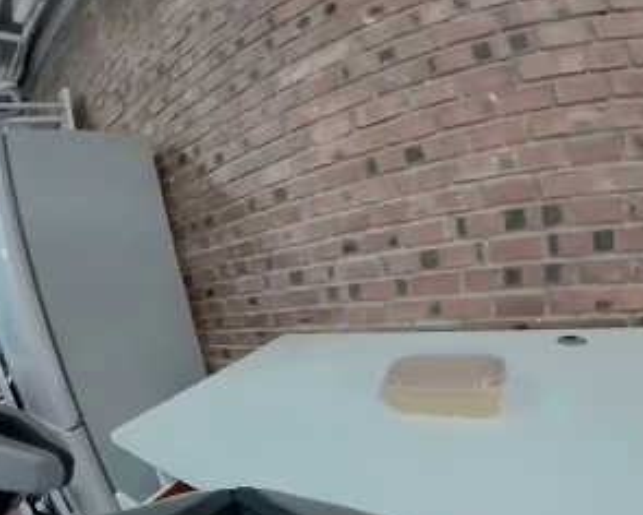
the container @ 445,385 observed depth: 16 inches
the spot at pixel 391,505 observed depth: 11 inches
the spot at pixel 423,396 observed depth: 17 inches
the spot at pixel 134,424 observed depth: 19 inches
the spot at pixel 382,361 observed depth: 25 inches
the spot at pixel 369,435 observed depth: 16 inches
